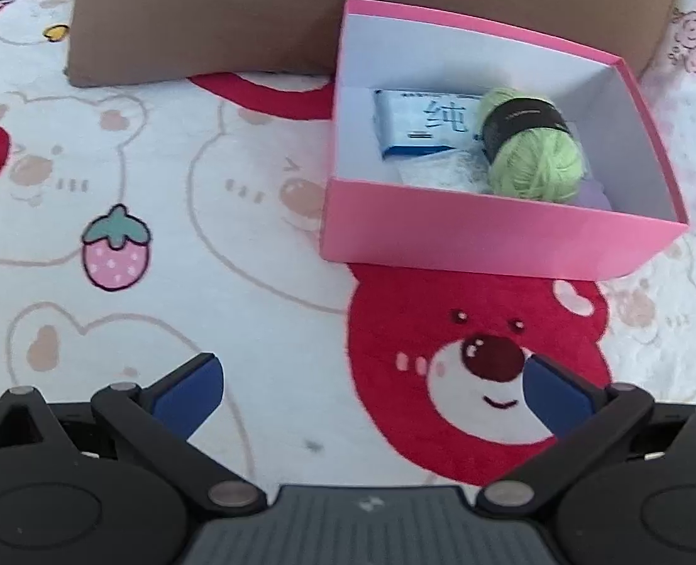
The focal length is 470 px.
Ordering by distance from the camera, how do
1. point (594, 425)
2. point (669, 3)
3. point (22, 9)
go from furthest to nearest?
point (22, 9) → point (669, 3) → point (594, 425)

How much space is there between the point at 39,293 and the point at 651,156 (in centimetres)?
55.2

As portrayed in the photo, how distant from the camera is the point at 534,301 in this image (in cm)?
40.1

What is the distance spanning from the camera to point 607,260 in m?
0.362

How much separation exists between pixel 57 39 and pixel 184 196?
1.114ft

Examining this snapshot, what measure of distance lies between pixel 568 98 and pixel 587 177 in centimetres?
8.9

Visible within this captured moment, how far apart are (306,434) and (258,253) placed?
0.157 m

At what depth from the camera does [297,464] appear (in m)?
0.319

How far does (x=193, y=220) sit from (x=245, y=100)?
0.152 m

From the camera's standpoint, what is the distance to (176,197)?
40.9cm

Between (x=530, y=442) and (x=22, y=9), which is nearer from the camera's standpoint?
(x=530, y=442)

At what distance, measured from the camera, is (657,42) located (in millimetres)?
353

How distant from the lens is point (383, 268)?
1.310 feet

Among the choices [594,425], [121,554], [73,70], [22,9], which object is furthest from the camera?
[22,9]

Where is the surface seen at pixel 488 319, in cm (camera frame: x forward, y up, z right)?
(38.9, -3.3, 12.0)

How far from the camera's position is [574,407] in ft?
0.337

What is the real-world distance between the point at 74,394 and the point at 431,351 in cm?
28.7

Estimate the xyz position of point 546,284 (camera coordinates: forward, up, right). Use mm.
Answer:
(410, -4, 184)

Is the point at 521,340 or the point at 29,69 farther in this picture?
the point at 29,69

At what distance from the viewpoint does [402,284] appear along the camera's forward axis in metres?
0.395

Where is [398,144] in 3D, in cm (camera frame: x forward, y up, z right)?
(42.7, 13.0, 4.7)

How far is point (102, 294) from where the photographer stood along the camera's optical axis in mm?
357

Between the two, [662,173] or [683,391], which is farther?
[683,391]
